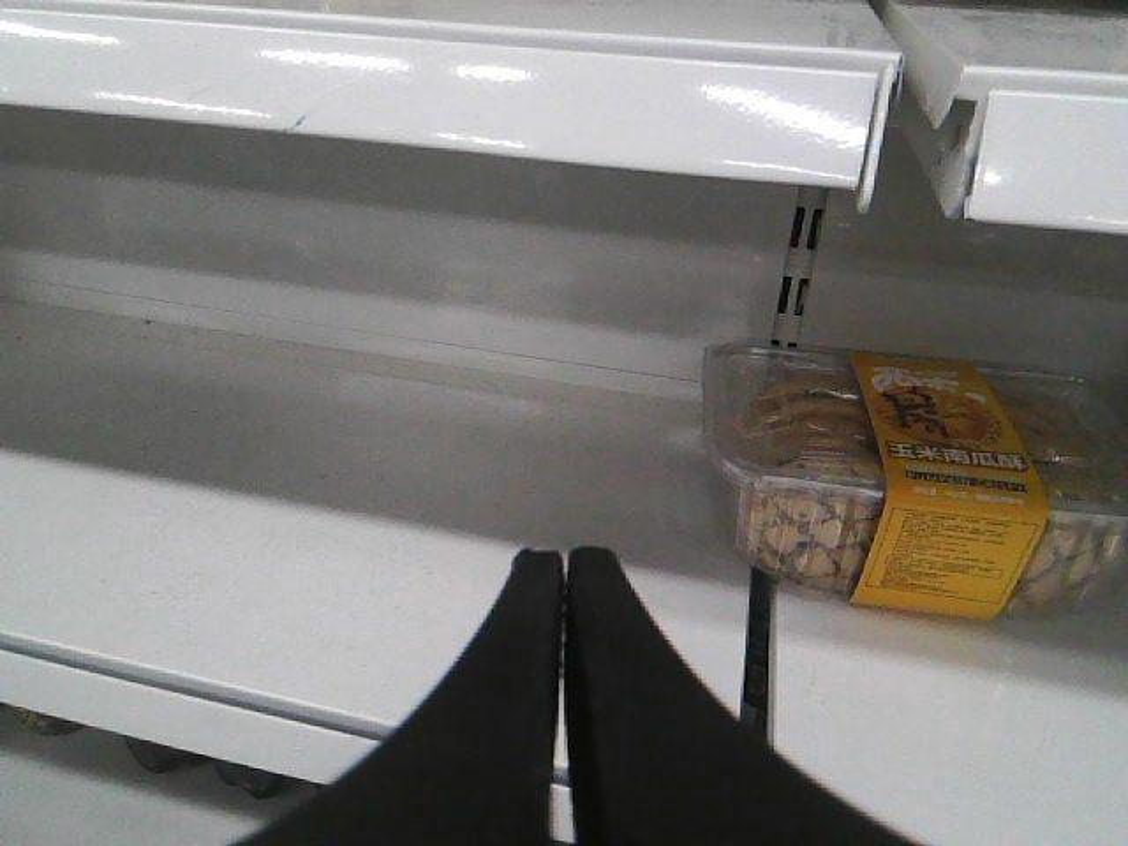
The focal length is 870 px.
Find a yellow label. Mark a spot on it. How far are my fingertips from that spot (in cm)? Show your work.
Where the fingertips would meet: pixel (566, 612), depth: about 12.0 cm
Yellow label: pixel (964, 512), depth: about 41.9 cm
Forward = object depth - fingertip depth = 41.9 - 12.0 = 29.9 cm
Right of the fingertips: about 19.0 cm
Down from the fingertips: about 2.6 cm
Total distance = sqrt(forward^2 + right^2 + down^2) = sqrt(29.9^2 + 19.0^2 + 2.6^2) = 35.5 cm
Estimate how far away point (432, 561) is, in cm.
48.8
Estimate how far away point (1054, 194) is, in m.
0.20
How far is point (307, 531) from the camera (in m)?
0.51
